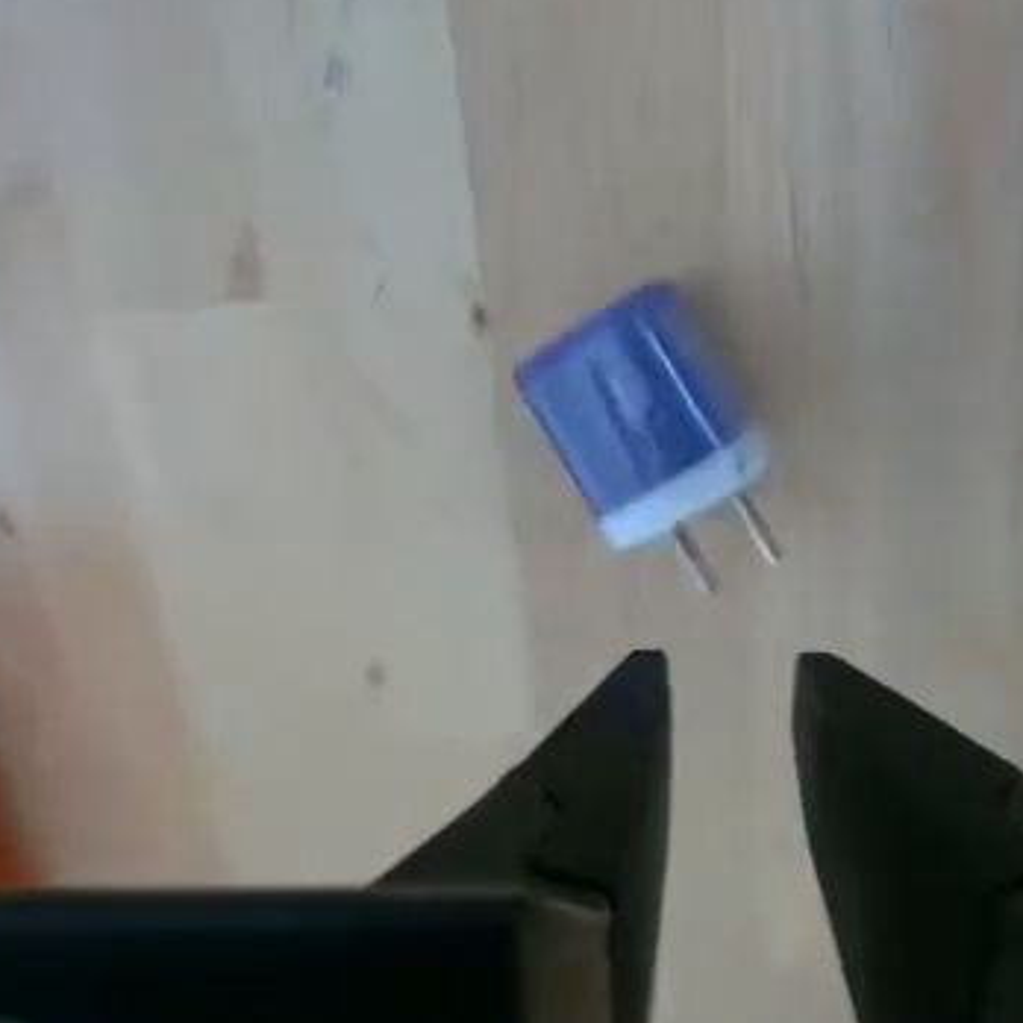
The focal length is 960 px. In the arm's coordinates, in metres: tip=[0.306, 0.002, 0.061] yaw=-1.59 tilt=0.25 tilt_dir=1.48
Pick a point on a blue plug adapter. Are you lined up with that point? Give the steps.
Blue plug adapter: at (639, 421)
Where the gripper would land: (787, 504)
Gap right in the image: about -0.021 m
Gap up in the image: about 0.020 m
Image right, in the arm's axes = (cos(yaw), sin(yaw)) = (cos(-1.59), sin(-1.59)) = (-0.019, -1.000)
Image up, in the arm's axes = (-sin(yaw), cos(yaw)) = (1.000, -0.019)
Move = gap right * image right + gap up * image up = -0.021 * (-0.019, -1.000) + 0.020 * (1.000, -0.019) = (0.020, 0.021) m
Target = tip + move = (0.306, 0.002) + (0.020, 0.021) = (0.326, 0.023) m
Distance to move = sqrt(0.020^2 + 0.021^2) = 0.029 m
Lined up (within 0.02 m)? 0.029 >= 0.02, so no
